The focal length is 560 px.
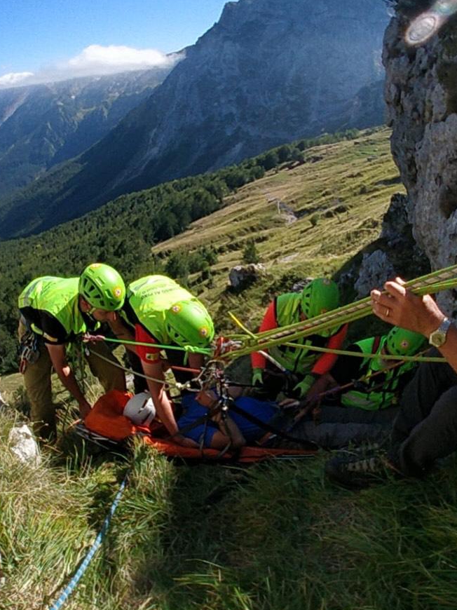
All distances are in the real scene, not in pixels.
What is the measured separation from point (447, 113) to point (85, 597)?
402 inches

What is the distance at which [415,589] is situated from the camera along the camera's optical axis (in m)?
3.24

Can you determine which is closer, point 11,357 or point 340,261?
point 340,261

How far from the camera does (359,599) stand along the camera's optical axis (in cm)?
334

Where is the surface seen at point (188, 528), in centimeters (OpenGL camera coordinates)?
(-33, -185, -485)

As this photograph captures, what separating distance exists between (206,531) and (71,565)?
1.06 metres

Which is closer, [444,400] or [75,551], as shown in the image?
[444,400]

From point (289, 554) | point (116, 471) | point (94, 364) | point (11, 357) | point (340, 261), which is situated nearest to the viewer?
point (289, 554)

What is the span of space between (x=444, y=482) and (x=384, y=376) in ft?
8.16

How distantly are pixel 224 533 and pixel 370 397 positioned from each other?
95.8 inches

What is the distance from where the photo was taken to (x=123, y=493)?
516 centimetres

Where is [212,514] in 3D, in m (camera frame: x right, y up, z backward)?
(-0.13, -1.77, -4.92)

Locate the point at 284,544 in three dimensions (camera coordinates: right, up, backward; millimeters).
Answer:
(402, -1684, -4110)

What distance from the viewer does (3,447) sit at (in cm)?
526

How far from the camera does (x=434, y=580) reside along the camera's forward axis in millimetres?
3190

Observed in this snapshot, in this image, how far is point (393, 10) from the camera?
15.3 metres

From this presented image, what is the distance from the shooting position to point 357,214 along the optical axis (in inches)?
1777

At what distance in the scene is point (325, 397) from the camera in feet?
20.8

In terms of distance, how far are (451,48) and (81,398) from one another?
972 centimetres

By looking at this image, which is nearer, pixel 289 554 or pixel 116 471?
pixel 289 554

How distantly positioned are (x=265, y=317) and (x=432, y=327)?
4155 mm

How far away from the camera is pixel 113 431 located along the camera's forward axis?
605 cm

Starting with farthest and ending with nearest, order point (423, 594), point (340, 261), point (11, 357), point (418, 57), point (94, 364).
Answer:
1. point (11, 357)
2. point (340, 261)
3. point (418, 57)
4. point (94, 364)
5. point (423, 594)
